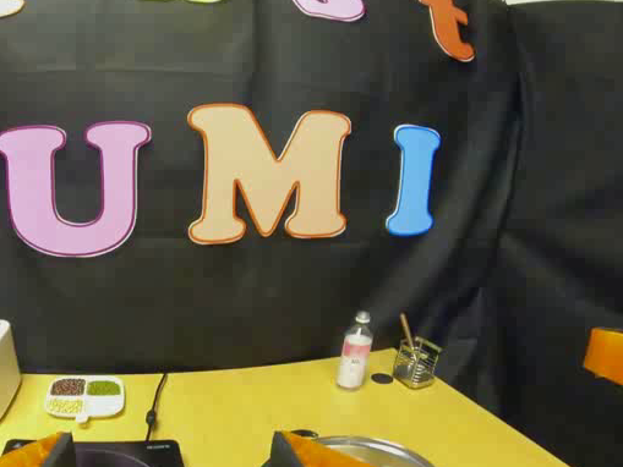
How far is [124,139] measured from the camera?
636 millimetres

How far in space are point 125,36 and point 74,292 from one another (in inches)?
23.46

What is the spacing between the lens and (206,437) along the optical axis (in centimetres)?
52.6

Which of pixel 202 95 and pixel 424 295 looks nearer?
pixel 202 95

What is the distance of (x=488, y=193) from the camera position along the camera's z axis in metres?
1.029

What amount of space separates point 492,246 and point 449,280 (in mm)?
185

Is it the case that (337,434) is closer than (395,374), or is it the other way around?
(337,434)

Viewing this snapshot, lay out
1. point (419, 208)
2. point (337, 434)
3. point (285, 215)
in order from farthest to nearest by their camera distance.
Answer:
point (419, 208) → point (285, 215) → point (337, 434)

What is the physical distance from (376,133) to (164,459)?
81.7 cm

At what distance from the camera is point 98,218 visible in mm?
630

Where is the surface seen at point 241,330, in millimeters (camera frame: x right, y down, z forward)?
(-139, 229, 780)

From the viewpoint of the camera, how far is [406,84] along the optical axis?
2.956 feet

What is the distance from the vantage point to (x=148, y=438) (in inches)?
18.17

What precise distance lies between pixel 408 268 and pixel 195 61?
0.700 metres

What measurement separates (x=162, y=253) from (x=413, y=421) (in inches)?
23.85

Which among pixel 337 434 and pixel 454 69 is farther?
pixel 454 69

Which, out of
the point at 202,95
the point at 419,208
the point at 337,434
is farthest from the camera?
the point at 419,208

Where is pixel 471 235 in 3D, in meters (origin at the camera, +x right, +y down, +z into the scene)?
(0.449, -0.004, 1.020)

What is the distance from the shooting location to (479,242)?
103.0 cm

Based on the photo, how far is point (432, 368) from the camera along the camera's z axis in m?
0.806

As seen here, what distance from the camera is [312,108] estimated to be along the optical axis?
2.596ft

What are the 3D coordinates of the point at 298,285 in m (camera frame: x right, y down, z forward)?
(-0.026, 0.123, 0.822)

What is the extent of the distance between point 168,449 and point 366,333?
0.448m
